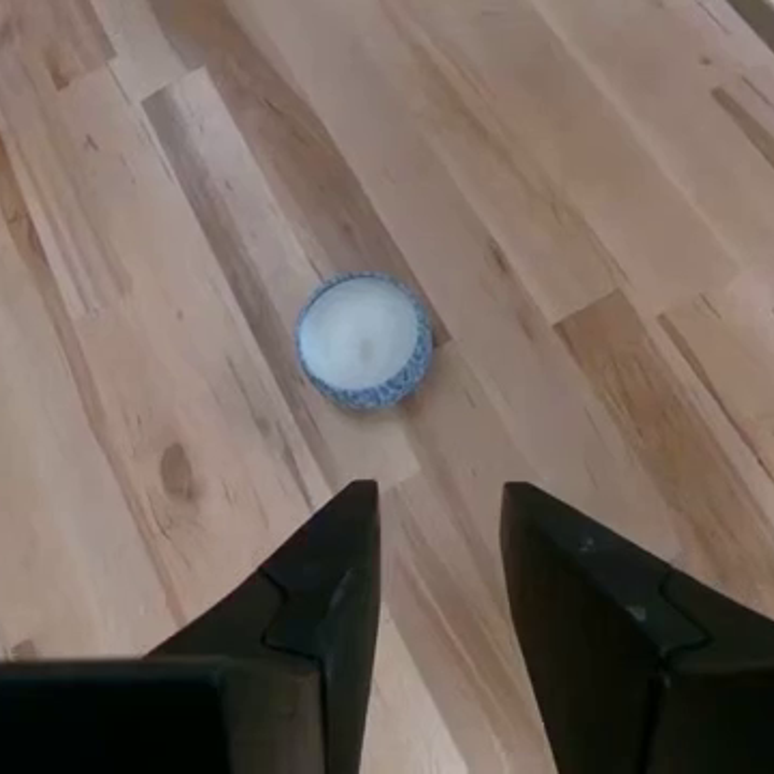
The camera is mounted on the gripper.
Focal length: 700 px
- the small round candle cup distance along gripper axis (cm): 21
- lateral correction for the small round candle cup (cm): left: 2
